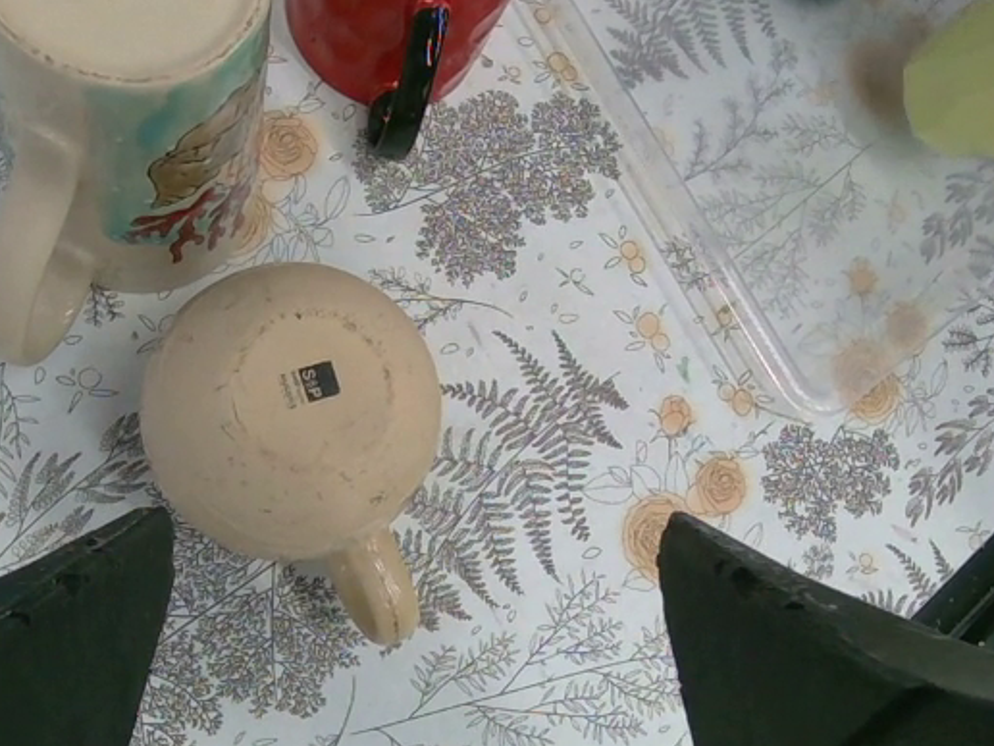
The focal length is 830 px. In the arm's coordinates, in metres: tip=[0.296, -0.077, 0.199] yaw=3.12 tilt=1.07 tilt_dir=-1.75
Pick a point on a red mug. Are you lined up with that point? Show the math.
Red mug: pixel (392, 12)
Going straight down, the gripper lands at: (313, 547)
Error right in the image ≈ 0.025 m
Error up in the image ≈ 0.195 m
Image right, in the arm's axes = (cos(yaw), sin(yaw)) = (cos(3.12), sin(3.12)) = (-1.000, 0.022)
Image up, in the arm's axes = (-sin(yaw), cos(yaw)) = (-0.022, -1.000)
Move = error right * image right + error up * image up = 0.025 * (-1.000, 0.022) + 0.195 * (-0.022, -1.000) = (-0.029, -0.194) m
Goal = tip + move = (0.296, -0.077) + (-0.029, -0.194) = (0.267, -0.271) m
Length of the move = sqrt((-0.029)^2 + (-0.194)^2) = 0.196 m
Lined up (within 0.02 m)? 0.196 >= 0.02, so no
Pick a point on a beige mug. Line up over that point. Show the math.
Beige mug: pixel (289, 398)
Going straight down, the gripper lands at: (313, 547)
Error right in the image ≈ -0.010 m
Error up in the image ≈ 0.044 m
Image right, in the arm's axes = (cos(yaw), sin(yaw)) = (cos(3.12), sin(3.12)) = (-1.000, 0.022)
Image up, in the arm's axes = (-sin(yaw), cos(yaw)) = (-0.022, -1.000)
Move = error right * image right + error up * image up = -0.010 * (-1.000, 0.022) + 0.044 * (-0.022, -1.000) = (0.009, -0.044) m
Goal = tip + move = (0.296, -0.077) + (0.009, -0.044) = (0.305, -0.121) m
Length of the move = sqrt(0.009^2 + (-0.044)^2) = 0.045 m
Lined up to begin with (within 0.02 m)? 0.045 >= 0.02, so no
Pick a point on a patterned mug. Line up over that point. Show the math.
Patterned mug: pixel (120, 39)
Going straight down, the gripper lands at: (313, 547)
Error right in the image ≈ -0.060 m
Error up in the image ≈ 0.118 m
Image right, in the arm's axes = (cos(yaw), sin(yaw)) = (cos(3.12), sin(3.12)) = (-1.000, 0.022)
Image up, in the arm's axes = (-sin(yaw), cos(yaw)) = (-0.022, -1.000)
Move = error right * image right + error up * image up = -0.060 * (-1.000, 0.022) + 0.118 * (-0.022, -1.000) = (0.057, -0.119) m
Goal = tip + move = (0.296, -0.077) + (0.057, -0.119) = (0.353, -0.196) m
Length of the move = sqrt(0.057^2 + (-0.119)^2) = 0.132 m
Lined up to begin with (within 0.02 m)? 0.132 >= 0.02, so no
